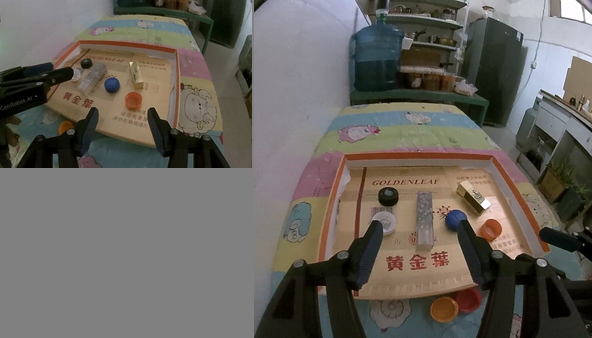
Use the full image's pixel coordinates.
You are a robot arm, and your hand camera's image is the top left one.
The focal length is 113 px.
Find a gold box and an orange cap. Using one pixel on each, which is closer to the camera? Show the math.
Gold box: pixel (136, 74), depth ~ 21.9 cm
Orange cap: pixel (133, 99), depth ~ 19.4 cm
Depths: 19.4 < 21.9
Answer: orange cap
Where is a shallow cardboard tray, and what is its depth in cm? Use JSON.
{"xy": [126, 45], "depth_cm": 29.9}
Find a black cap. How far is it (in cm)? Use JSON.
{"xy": [86, 63], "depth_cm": 26.5}
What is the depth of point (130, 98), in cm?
19.7
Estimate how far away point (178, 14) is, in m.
0.656
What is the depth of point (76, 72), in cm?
25.2
